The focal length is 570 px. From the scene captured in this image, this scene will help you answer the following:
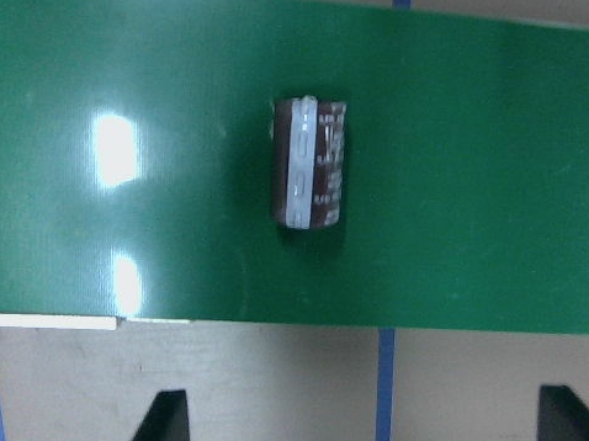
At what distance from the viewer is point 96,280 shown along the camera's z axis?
0.867ft

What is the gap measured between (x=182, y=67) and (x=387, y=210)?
0.112m

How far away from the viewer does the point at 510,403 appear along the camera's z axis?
0.385 meters

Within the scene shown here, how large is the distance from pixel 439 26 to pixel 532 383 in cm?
25.6

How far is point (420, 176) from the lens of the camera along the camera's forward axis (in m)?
0.263

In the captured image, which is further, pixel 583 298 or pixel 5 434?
pixel 5 434

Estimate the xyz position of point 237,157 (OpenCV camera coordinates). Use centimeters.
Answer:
(-2.5, -2.8, 25.3)

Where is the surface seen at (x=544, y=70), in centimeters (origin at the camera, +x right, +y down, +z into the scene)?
(11.5, -6.9, 25.6)

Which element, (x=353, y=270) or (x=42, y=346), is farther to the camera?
(x=42, y=346)

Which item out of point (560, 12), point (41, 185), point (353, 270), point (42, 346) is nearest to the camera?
point (41, 185)

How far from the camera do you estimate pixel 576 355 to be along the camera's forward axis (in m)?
0.378

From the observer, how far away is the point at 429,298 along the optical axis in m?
0.279

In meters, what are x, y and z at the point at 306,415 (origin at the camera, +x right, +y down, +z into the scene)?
(0.008, 0.126, 0.376)

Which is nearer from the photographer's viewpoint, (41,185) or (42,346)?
(41,185)

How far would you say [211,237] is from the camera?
262 mm

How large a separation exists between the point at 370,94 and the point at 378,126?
1.5 cm

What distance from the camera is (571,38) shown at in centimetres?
25.4

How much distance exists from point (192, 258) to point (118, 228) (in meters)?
0.035

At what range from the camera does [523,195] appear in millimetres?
270

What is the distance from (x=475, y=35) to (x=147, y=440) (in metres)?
0.212

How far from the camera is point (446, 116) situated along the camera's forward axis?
25.7 centimetres

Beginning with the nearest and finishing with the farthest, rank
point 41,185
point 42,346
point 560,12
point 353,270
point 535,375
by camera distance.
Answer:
point 41,185 < point 353,270 < point 560,12 < point 42,346 < point 535,375

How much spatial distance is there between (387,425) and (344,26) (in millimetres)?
264
